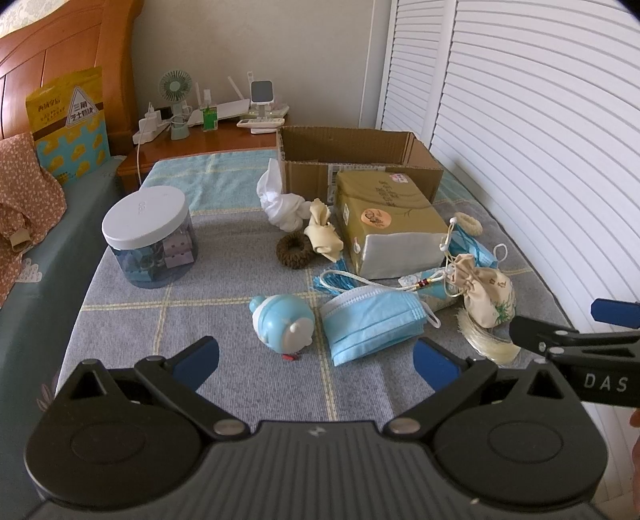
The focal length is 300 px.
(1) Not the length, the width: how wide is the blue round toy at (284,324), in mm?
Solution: 47 mm.
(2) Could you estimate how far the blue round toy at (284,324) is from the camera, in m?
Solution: 0.209 m.
